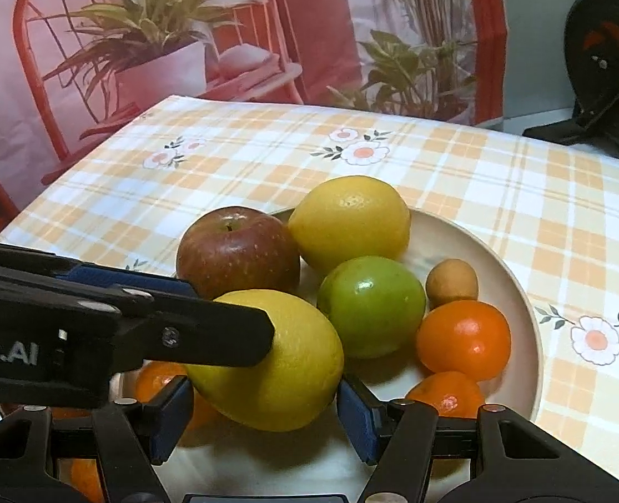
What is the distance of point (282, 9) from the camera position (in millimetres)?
587

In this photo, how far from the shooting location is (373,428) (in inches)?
3.88

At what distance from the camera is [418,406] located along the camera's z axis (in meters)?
0.10

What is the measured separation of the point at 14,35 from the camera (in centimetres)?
42.0

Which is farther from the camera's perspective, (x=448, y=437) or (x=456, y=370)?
(x=456, y=370)

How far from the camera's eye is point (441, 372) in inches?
6.11

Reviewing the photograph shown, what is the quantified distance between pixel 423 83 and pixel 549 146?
0.52 m

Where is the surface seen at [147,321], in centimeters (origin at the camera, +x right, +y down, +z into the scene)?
(-3.8, 1.6, 9.2)

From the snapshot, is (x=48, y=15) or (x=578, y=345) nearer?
(x=578, y=345)

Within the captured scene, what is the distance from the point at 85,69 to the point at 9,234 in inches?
11.19

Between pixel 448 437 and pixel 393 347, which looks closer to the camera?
pixel 448 437

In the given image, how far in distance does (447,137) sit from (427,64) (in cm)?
50.2

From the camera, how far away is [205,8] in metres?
0.53

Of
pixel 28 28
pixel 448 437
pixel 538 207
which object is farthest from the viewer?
pixel 28 28

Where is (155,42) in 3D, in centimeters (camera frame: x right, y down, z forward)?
(-21.8, -31.7, 53.1)

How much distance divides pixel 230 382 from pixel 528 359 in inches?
4.81

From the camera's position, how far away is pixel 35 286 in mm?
76

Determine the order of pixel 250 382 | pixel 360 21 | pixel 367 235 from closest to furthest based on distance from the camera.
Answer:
pixel 250 382
pixel 367 235
pixel 360 21

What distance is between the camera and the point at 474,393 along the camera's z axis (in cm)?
14.1

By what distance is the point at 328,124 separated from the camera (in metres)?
0.39

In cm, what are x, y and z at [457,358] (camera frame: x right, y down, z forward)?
(6.1, 4.2, 15.8)

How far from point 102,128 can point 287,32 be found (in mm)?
333

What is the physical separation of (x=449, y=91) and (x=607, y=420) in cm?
78.3
